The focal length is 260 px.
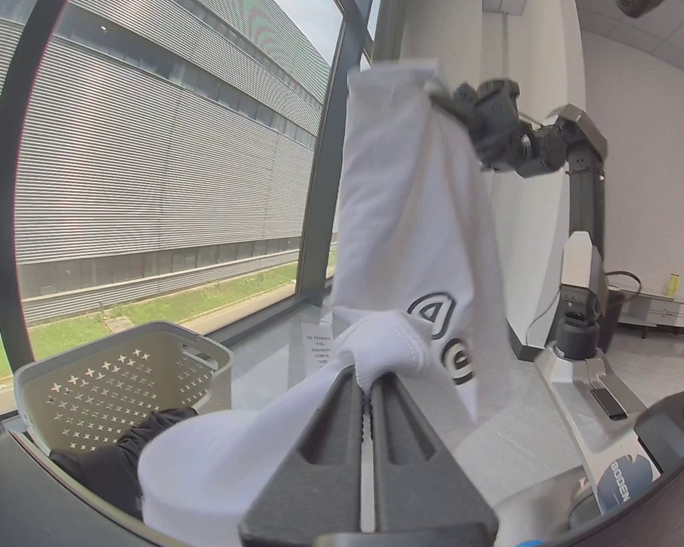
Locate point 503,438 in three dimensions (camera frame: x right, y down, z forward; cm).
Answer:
(51.8, 57.7, 71.7)

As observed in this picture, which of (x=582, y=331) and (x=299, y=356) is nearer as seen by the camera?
(x=582, y=331)

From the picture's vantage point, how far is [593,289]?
1.088ft

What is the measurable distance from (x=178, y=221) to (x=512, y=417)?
1.36m

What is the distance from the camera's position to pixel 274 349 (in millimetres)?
1143

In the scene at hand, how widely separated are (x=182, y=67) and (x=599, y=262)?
3.779 ft

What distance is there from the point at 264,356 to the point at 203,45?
1.18 metres

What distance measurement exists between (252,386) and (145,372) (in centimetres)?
43.5

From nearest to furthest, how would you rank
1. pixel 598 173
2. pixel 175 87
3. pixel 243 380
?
1. pixel 598 173
2. pixel 175 87
3. pixel 243 380

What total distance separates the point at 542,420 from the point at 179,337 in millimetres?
1192

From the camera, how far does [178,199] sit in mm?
751

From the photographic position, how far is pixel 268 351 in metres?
1.12

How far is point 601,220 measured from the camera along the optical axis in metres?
0.32

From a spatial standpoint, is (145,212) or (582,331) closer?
(582,331)

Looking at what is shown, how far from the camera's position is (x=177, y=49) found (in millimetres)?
526

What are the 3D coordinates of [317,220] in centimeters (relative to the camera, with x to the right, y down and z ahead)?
(-14.5, -30.4, 148.4)

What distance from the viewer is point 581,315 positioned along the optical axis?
354 millimetres

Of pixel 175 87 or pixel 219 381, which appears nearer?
pixel 219 381

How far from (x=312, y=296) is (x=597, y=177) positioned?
4.938ft

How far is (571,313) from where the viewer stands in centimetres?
37.0

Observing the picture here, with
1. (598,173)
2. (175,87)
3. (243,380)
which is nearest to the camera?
(598,173)

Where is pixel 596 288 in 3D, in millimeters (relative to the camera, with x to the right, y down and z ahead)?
(431, 45, 331)

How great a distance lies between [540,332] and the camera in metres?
1.12
